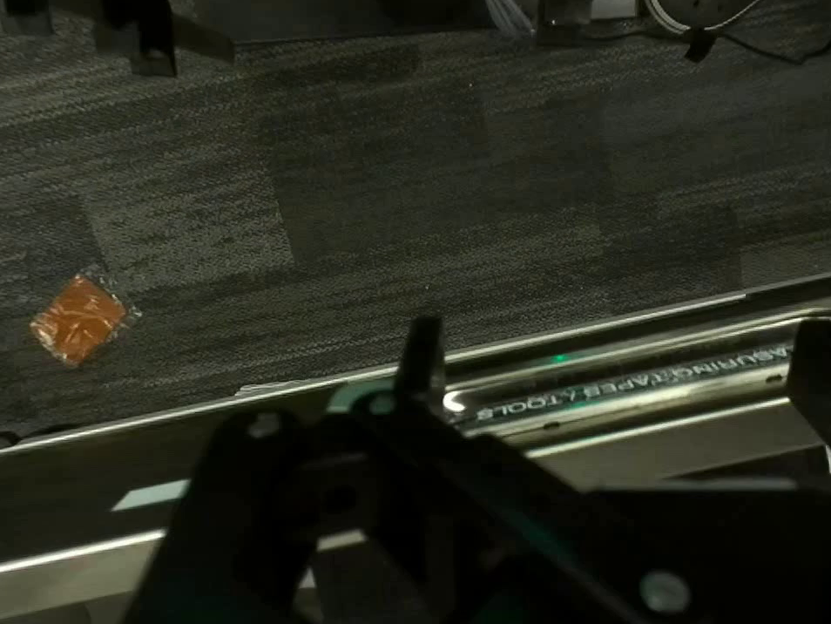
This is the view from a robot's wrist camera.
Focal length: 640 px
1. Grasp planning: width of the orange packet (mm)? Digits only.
100
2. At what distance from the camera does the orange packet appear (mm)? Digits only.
1013
